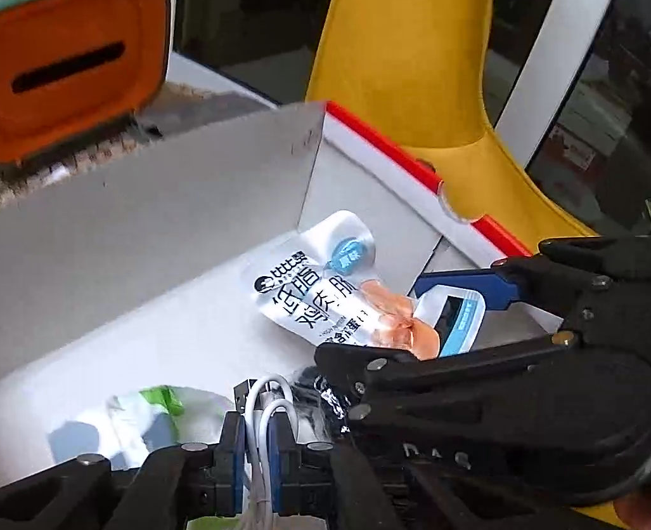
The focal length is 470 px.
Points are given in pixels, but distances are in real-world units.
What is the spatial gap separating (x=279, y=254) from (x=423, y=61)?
0.914ft

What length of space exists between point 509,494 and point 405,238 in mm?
206

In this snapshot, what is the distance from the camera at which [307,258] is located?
0.232 meters

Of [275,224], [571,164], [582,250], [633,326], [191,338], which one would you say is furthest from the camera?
[571,164]

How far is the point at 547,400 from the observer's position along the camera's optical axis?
3.97 inches

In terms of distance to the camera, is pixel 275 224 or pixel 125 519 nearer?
pixel 125 519

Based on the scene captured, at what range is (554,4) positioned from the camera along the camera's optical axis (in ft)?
2.283

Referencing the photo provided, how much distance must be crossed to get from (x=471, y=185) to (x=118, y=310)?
1.154 ft

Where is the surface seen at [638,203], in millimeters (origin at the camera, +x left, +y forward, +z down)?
(-1024, 1289, -220)

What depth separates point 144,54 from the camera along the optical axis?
0.354m

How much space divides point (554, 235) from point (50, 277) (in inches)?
20.55

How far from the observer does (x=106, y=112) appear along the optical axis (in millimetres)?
356

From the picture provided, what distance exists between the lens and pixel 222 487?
0.090 metres

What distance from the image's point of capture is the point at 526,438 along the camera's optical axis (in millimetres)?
92

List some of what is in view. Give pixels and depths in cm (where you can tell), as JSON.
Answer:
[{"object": "coiled white cable", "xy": [270, 401]}, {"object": "green-and-white packet", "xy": [153, 414], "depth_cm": 17.5}, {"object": "pouch", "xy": [324, 287], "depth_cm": 22.0}]

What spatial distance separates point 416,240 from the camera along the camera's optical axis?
26.9cm

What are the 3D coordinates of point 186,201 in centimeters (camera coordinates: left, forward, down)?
(7.3, 24.3, -3.4)

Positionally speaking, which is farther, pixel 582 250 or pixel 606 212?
pixel 606 212
